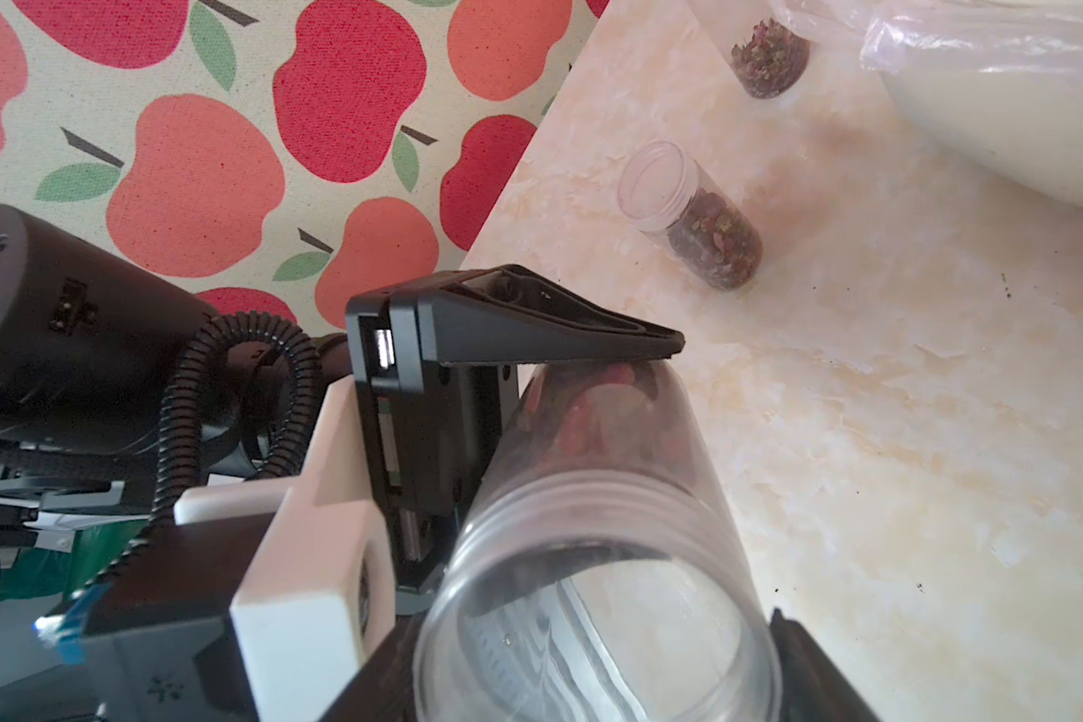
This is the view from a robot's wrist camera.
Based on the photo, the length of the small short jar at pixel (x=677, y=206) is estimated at 5.0 inches.
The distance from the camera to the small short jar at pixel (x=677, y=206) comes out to 12.7 inches.
